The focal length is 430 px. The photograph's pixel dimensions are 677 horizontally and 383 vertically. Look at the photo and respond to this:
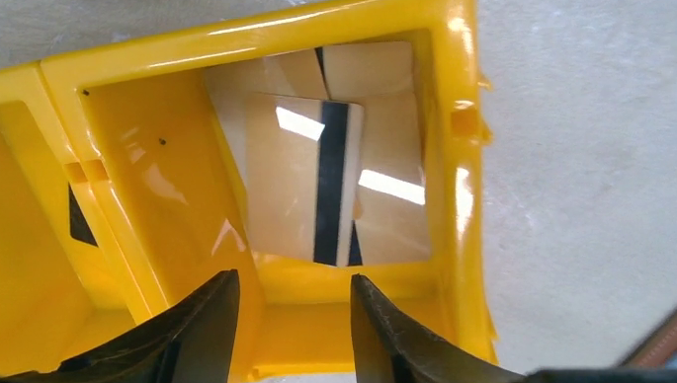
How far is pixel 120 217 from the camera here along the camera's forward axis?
0.136 meters

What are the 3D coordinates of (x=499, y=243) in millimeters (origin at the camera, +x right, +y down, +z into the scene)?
(80, 26, 214)

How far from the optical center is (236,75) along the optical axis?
7.47 inches

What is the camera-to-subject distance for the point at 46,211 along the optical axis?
234 mm

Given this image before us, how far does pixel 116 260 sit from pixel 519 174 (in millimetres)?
172

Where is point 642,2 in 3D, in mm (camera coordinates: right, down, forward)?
(112, -69, 164)

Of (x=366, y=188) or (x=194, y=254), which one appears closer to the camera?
(x=194, y=254)

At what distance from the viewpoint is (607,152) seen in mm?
189

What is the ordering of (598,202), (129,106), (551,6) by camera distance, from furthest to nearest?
(598,202), (551,6), (129,106)

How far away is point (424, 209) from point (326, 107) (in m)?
0.067

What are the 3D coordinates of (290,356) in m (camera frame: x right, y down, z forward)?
(-0.025, 0.083, 0.208)

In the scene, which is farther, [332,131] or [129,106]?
[332,131]

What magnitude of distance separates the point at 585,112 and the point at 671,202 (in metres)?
0.060

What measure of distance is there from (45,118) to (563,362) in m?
0.273

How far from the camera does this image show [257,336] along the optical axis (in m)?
0.219

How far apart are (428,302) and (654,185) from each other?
0.114m

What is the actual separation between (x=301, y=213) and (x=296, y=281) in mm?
46

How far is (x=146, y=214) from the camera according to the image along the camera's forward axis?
0.469ft

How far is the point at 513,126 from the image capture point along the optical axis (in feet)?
0.620

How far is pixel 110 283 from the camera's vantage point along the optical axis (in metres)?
0.254

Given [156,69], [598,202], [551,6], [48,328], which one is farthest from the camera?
[48,328]

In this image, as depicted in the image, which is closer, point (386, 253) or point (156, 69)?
point (156, 69)

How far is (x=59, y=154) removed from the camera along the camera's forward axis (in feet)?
0.425
